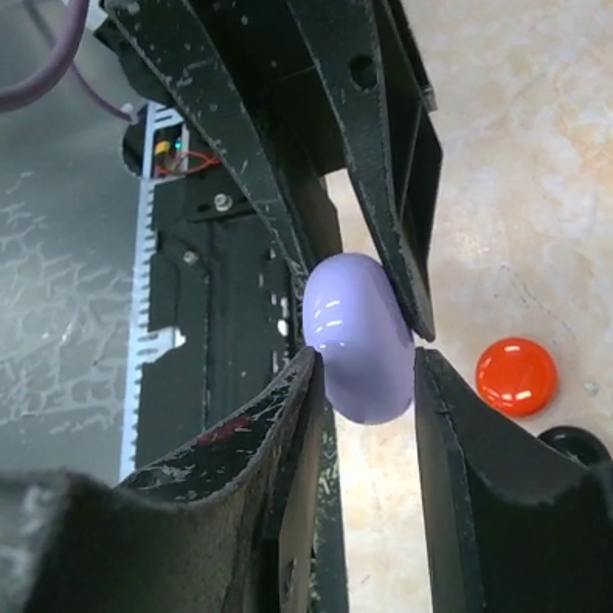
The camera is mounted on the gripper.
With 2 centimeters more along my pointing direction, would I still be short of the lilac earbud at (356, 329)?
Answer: nope
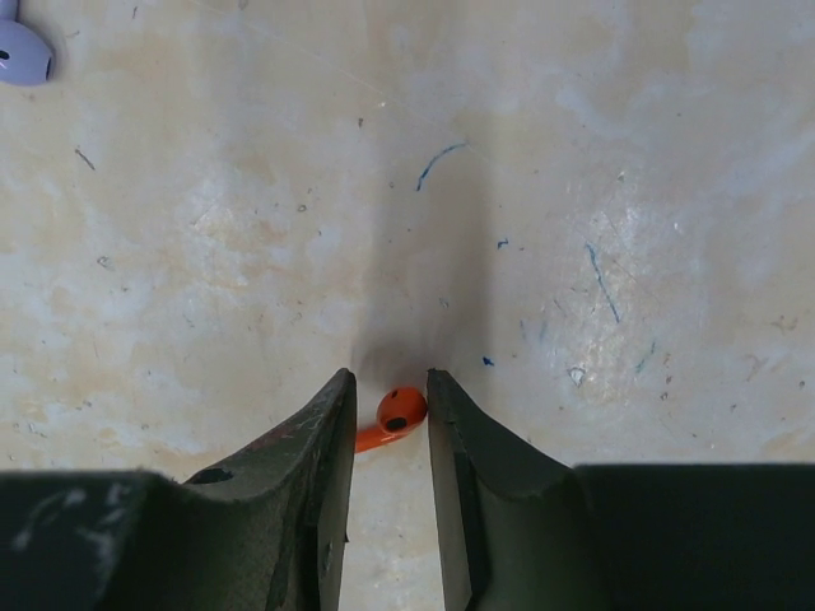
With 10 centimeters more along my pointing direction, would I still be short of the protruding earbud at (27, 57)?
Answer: nope
